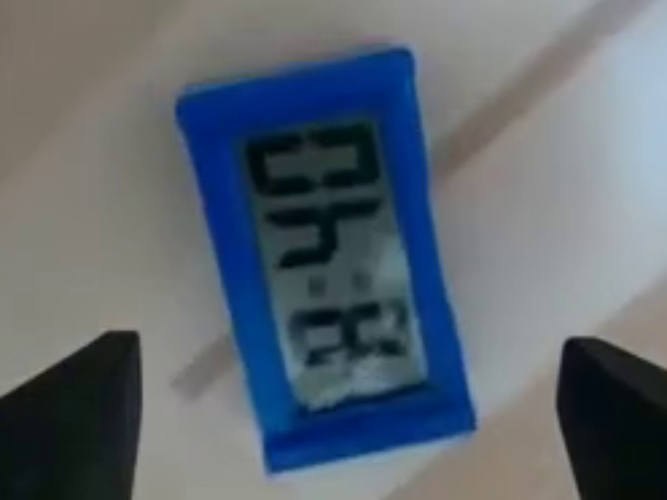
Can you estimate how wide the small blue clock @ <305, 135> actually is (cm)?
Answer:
3.4 cm
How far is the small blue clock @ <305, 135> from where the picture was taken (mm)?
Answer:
133 mm
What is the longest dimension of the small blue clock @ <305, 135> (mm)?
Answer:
64 mm
